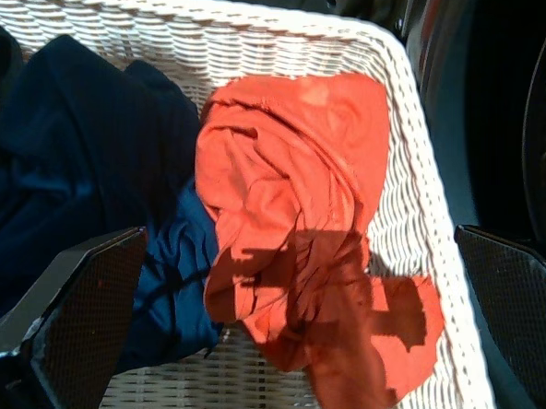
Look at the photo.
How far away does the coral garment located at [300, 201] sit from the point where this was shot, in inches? 8.2 in
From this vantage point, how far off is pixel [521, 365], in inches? 3.2 in
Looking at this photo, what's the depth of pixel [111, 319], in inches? 3.3 in
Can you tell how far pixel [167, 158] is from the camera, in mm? 213 mm
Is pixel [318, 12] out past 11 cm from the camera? yes
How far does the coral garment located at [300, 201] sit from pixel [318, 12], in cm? 12.7 cm
